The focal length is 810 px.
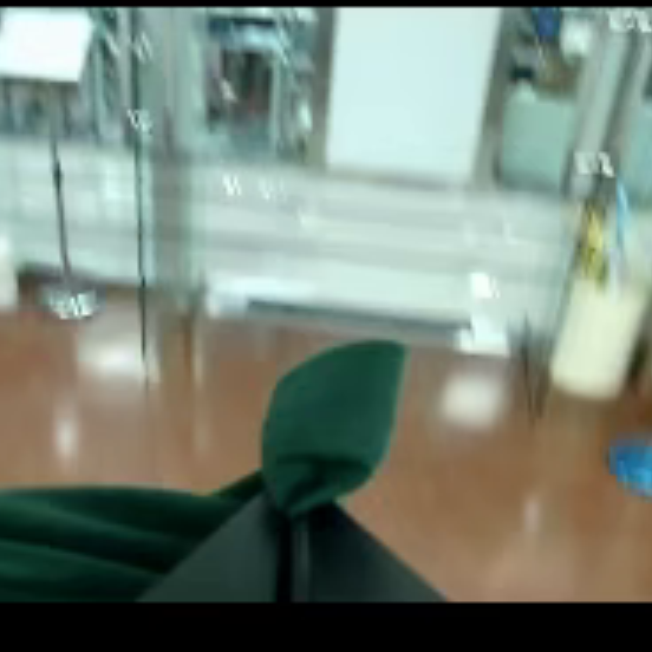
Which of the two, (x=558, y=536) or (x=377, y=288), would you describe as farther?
(x=377, y=288)

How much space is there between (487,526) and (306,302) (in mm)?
598

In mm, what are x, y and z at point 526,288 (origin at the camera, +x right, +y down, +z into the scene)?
(349, -65, 1445)

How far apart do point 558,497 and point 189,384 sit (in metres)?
0.582

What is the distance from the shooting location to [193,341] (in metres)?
1.418

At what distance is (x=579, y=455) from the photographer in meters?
1.214

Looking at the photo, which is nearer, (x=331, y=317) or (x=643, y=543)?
(x=643, y=543)

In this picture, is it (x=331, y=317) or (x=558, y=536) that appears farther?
(x=331, y=317)

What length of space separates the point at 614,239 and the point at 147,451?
30.70 inches

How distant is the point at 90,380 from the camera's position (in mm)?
1290

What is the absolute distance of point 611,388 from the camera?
4.552 ft

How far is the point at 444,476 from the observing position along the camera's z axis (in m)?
1.148

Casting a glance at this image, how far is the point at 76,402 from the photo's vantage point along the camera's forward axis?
1.237 meters

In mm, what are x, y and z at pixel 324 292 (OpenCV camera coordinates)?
(-4, -62, 1503)

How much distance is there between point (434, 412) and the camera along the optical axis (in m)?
1.284

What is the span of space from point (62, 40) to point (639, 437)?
1.062 meters

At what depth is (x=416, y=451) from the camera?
1.195 metres

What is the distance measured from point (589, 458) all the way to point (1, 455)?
0.844m

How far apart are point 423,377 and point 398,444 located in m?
0.199

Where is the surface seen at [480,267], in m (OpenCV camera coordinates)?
(0.269, -0.102, 1.442)

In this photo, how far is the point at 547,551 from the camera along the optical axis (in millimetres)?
1031
